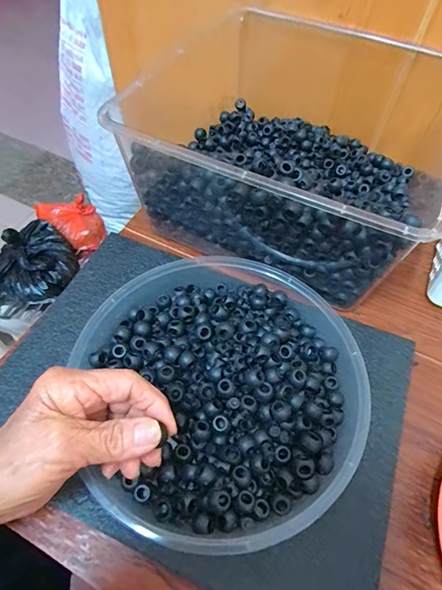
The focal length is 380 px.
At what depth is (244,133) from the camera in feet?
1.65

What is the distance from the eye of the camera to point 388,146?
52.1 cm

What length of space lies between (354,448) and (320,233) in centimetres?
16.7

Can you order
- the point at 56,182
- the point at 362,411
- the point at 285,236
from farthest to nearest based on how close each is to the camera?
the point at 56,182
the point at 285,236
the point at 362,411

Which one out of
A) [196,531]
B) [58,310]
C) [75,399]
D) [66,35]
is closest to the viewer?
[75,399]

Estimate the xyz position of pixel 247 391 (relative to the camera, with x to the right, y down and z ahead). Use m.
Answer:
(0.021, 0.077, 0.299)

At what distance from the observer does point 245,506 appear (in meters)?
0.26

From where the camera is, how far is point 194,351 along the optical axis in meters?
0.32

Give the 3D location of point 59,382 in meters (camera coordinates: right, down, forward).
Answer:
(-0.093, 0.050, 0.217)

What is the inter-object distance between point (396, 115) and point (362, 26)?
0.11m

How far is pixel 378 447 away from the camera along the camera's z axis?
0.30 meters

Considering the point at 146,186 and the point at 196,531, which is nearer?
the point at 196,531

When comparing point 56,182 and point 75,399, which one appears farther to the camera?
point 56,182

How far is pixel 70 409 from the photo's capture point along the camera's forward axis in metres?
0.22

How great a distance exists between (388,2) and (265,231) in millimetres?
309

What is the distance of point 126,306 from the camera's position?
1.148 feet

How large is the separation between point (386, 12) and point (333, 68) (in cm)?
8.0

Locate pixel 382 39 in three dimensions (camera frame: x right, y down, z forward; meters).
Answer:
(0.185, -0.293, 0.432)

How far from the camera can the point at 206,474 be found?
0.876ft

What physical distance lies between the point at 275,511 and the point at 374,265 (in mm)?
204

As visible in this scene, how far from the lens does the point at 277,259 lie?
0.37m

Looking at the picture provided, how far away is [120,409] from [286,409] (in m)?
0.12

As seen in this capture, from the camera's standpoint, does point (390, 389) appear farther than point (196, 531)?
Yes
